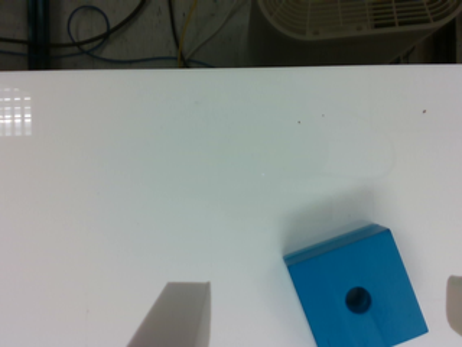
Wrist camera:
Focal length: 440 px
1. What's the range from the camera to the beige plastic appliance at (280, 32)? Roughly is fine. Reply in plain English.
The beige plastic appliance at (280, 32) lies at roughly 0.85 m from the camera.
